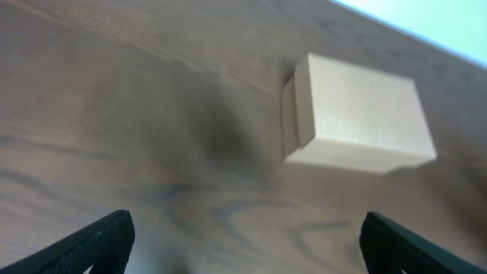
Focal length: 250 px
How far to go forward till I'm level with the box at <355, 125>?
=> 230 mm
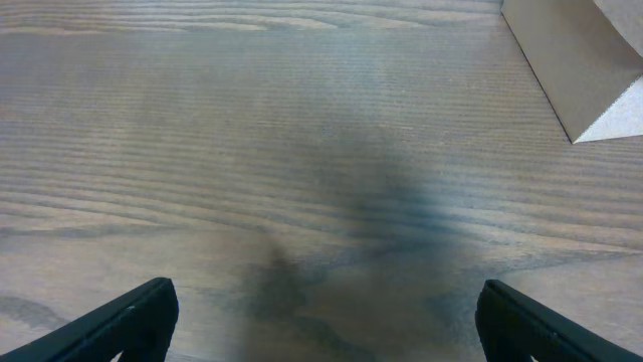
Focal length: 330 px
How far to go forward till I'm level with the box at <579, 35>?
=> 130 mm
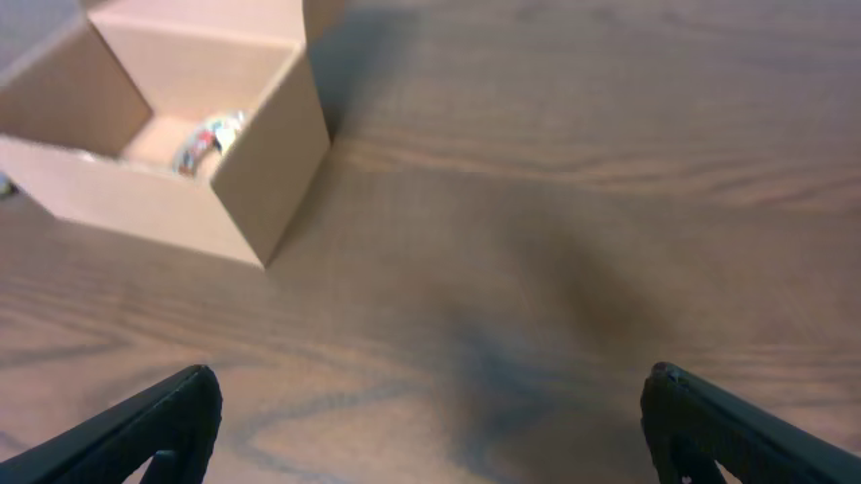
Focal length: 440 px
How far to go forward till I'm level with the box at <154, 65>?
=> 323 mm
